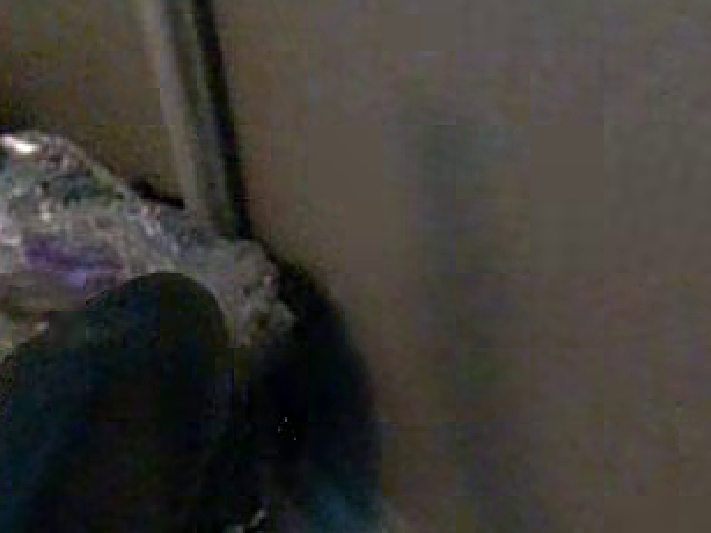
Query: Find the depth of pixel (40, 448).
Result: about 6.9 centimetres
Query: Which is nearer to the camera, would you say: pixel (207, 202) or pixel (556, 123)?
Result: pixel (556, 123)
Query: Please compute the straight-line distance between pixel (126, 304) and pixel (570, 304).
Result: about 39.2 centimetres
